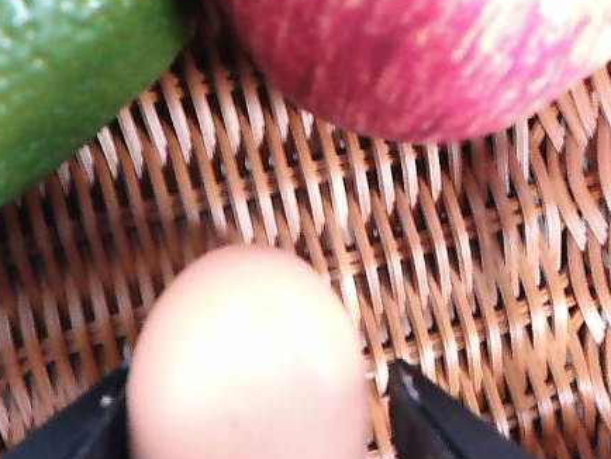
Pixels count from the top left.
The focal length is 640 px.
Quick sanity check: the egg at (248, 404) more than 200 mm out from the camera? no
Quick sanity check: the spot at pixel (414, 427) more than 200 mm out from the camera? no
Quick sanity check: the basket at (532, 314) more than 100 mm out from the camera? yes
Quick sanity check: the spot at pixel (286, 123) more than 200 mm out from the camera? no
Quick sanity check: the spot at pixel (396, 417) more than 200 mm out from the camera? no
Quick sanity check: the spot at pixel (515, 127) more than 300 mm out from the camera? no
